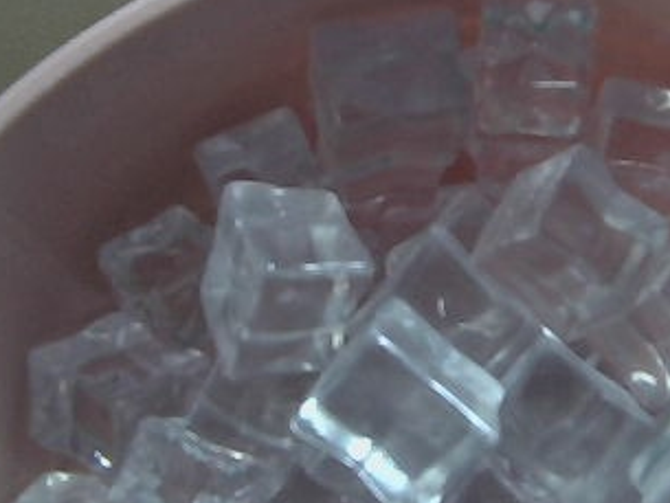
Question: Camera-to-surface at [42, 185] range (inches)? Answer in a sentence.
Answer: It's 6.2 inches away.

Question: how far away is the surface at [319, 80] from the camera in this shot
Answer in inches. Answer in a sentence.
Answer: The depth is 6.5 inches.

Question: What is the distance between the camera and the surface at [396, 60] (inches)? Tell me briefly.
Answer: 6.4 inches.

